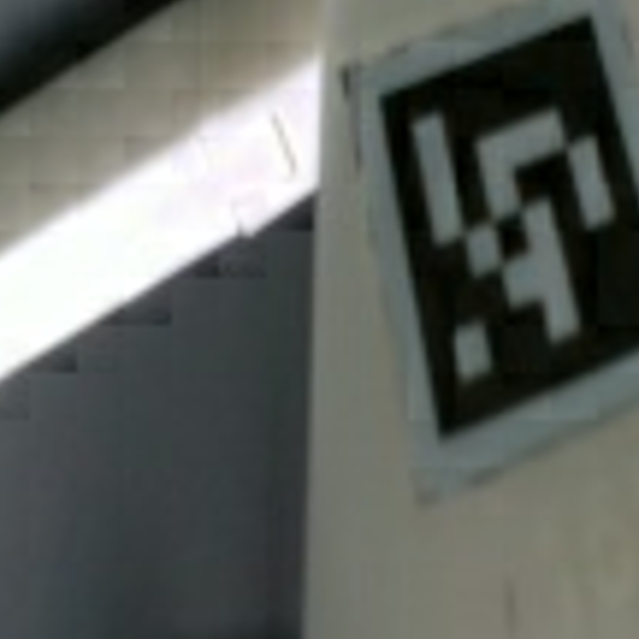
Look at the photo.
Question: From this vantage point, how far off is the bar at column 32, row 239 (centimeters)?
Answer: ~22.2 cm.

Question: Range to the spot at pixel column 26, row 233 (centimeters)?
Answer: ~22.3 cm.

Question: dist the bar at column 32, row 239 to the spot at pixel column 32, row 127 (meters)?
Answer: ~0.021 m.

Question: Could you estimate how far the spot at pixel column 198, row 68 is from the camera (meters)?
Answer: ~0.217 m.

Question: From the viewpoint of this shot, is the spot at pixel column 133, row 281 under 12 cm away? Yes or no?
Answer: No.

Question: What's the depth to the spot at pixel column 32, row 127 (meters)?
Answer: ~0.235 m.

